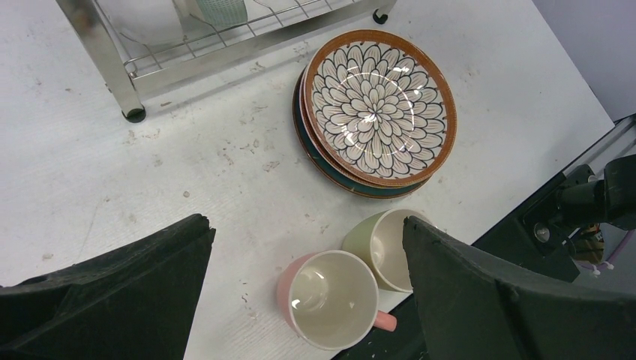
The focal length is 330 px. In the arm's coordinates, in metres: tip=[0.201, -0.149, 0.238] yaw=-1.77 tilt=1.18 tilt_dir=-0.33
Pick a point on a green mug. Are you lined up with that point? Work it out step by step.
Green mug: at (367, 232)
Where the gripper would land, going straight down: (247, 252)
Offset right in the picture ≈ 0.102 m
Offset up in the picture ≈ 0.015 m
Picture right, in the arm's axes = (cos(yaw), sin(yaw)) = (cos(-1.77), sin(-1.77)) = (-0.198, -0.980)
Picture up, in the arm's axes = (-sin(yaw), cos(yaw)) = (0.980, -0.198)
Move = offset right * picture right + offset up * picture up = 0.102 * (-0.198, -0.980) + 0.015 * (0.980, -0.198) = (-0.005, -0.103) m
New position = tip + move = (0.201, -0.149) + (-0.005, -0.103) = (0.196, -0.252) m
Distance to move = sqrt((-0.005)^2 + (-0.103)^2) = 0.103 m
Lined up (within 0.02 m)? 0.103 >= 0.02, so no
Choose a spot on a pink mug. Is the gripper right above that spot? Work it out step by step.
Pink mug: at (328, 296)
Where the gripper would land, going straight down: (247, 252)
Offset right in the picture ≈ 0.088 m
Offset up in the picture ≈ -0.047 m
Picture right, in the arm's axes = (cos(yaw), sin(yaw)) = (cos(-1.77), sin(-1.77)) = (-0.198, -0.980)
Picture up, in the arm's axes = (-sin(yaw), cos(yaw)) = (0.980, -0.198)
Move = offset right * picture right + offset up * picture up = 0.088 * (-0.198, -0.980) + (-0.047) * (0.980, -0.198) = (-0.063, -0.077) m
New position = tip + move = (0.201, -0.149) + (-0.063, -0.077) = (0.138, -0.226) m
Distance to move = sqrt((-0.063)^2 + (-0.077)^2) = 0.099 m
Lined up (within 0.02 m)? 0.099 >= 0.02, so no
